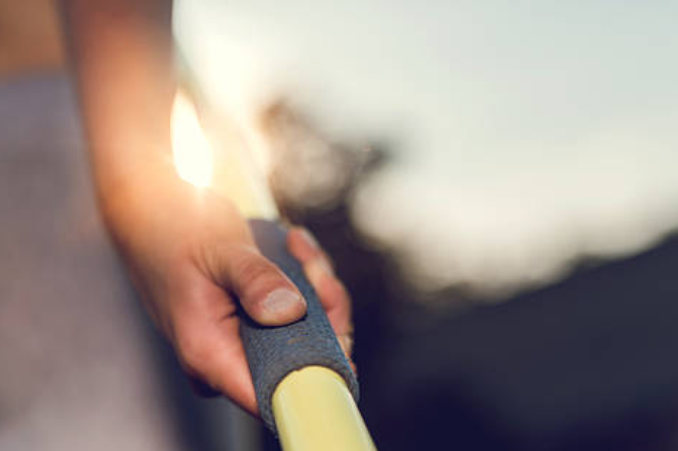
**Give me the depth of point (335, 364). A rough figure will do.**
17 inches

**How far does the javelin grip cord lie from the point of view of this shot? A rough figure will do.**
18 inches

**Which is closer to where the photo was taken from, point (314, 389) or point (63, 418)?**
point (314, 389)

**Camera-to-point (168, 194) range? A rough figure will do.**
22 inches

